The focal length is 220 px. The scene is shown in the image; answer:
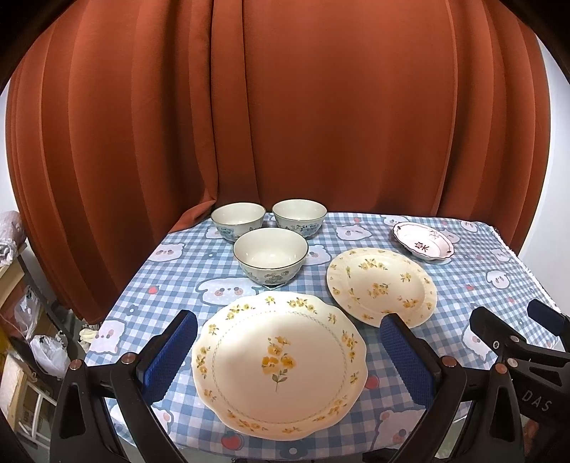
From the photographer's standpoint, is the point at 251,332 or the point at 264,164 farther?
the point at 264,164

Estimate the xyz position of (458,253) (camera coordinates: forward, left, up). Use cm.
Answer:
(47.6, -48.2, -1.2)

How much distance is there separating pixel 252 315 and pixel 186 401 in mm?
157

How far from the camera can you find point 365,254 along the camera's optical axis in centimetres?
41.4

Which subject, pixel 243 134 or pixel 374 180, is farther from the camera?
pixel 374 180

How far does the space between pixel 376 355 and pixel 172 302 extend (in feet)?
1.121

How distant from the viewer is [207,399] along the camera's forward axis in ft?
0.597

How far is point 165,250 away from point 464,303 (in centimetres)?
67.7

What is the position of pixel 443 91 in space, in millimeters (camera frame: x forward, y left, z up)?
(375, -445, 447)

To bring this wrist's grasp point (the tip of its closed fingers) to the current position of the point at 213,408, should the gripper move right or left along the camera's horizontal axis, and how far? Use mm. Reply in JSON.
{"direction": "left", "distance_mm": 75}

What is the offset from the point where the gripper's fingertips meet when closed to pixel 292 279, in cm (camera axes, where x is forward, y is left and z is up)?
(26.9, -1.1, -2.2)

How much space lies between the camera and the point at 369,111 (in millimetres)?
452

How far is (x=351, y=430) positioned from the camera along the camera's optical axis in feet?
0.588

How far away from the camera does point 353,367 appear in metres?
0.227

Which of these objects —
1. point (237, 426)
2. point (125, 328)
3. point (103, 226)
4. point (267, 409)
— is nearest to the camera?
point (237, 426)

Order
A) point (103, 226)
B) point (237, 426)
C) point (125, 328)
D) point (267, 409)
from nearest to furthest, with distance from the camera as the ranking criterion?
1. point (237, 426)
2. point (267, 409)
3. point (125, 328)
4. point (103, 226)

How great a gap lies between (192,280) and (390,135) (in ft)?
1.962

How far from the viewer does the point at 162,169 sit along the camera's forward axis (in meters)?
0.514

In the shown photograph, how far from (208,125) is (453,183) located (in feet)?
2.543

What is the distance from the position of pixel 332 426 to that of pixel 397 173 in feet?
2.054

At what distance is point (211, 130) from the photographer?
45.7 cm

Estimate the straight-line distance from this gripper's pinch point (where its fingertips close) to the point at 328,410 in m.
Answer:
0.153

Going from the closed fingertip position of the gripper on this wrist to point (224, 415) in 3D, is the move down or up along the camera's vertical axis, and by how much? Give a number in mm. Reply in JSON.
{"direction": "down", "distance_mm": 135}

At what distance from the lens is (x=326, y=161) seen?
0.547 meters

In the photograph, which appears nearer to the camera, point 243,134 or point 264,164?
point 243,134

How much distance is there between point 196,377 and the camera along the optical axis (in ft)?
0.668

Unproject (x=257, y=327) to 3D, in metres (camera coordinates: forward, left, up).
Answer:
(0.293, 0.041, -0.110)
